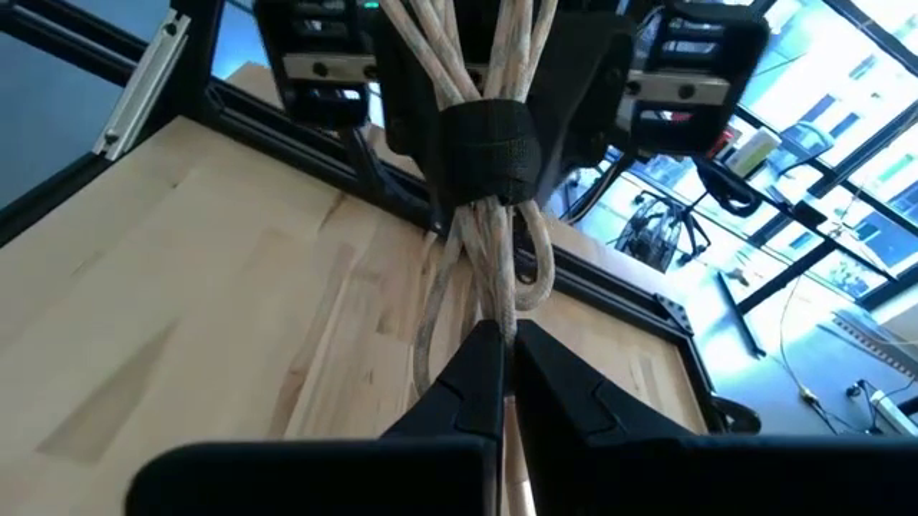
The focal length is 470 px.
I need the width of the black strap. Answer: 22 mm.
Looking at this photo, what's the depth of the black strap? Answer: 99 mm.
